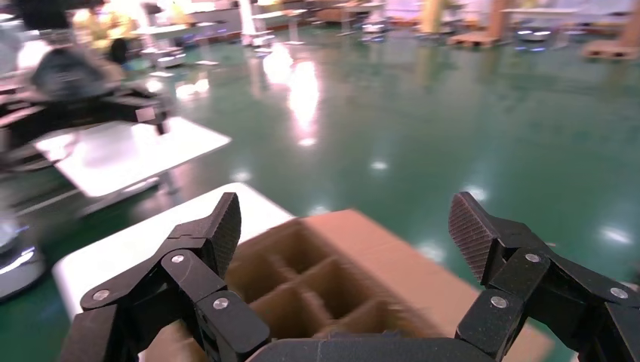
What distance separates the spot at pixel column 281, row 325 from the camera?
49.4 centimetres
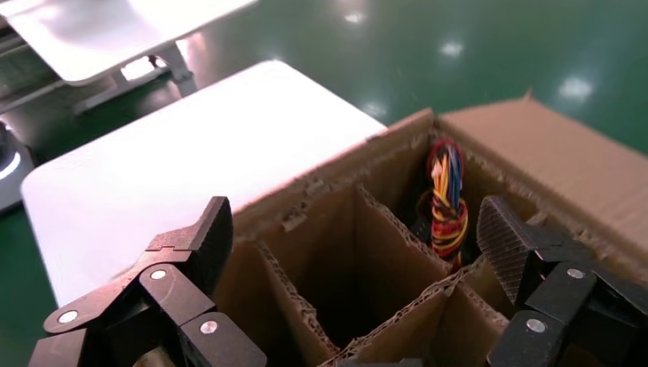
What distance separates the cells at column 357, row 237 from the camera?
31.5 centimetres
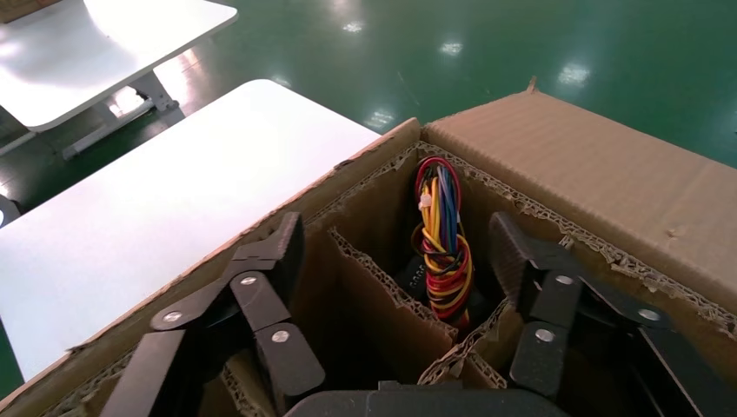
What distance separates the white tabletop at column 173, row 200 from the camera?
63.2 centimetres
